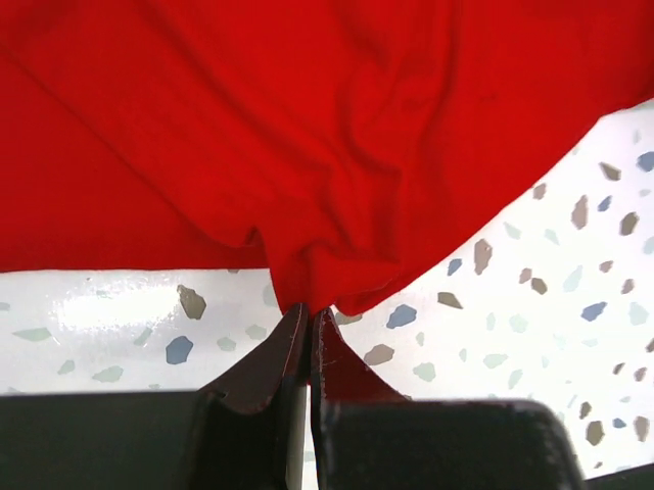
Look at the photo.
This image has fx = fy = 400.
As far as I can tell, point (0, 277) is 7.0 in from the camera.
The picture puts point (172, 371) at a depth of 7.9 in.
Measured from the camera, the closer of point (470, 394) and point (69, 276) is point (69, 276).
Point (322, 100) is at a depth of 7.8 in.
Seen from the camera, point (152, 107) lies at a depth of 7.0 in.
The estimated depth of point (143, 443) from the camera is 1.2 in.
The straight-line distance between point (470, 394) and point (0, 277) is 10.1 in.
